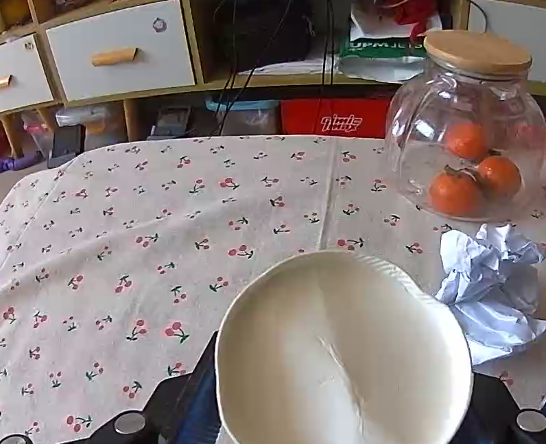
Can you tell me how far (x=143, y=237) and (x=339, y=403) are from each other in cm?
28.3

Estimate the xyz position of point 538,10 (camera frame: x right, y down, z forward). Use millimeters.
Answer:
(496, -421, 625)

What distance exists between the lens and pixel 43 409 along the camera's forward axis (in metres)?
0.23

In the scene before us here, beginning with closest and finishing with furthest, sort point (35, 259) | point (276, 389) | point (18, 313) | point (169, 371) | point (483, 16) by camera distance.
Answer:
point (276, 389), point (169, 371), point (18, 313), point (35, 259), point (483, 16)

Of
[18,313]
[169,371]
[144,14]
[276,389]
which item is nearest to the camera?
[276,389]

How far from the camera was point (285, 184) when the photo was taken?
0.36m

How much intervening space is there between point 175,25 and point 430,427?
87.7 centimetres

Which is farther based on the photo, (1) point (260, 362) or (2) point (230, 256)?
(2) point (230, 256)

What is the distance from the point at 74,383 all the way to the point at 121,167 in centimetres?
24.0

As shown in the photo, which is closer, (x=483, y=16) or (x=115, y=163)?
(x=115, y=163)

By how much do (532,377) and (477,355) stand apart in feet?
0.16

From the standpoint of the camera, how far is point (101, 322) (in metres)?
0.28

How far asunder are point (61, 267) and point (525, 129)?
0.39 meters

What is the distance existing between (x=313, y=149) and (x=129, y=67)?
0.66 meters

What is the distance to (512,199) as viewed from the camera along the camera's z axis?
0.30 m

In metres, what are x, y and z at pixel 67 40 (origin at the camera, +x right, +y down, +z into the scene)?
(-0.486, -0.416, 0.832)

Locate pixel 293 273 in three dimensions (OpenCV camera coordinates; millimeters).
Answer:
(5, 11, 93)

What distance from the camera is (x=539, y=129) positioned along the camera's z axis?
281 mm

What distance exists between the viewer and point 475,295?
0.21m

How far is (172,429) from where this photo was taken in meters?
0.07

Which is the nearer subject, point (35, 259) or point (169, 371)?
point (169, 371)

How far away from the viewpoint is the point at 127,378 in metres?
0.24

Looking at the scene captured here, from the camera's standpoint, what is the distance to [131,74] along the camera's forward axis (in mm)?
880
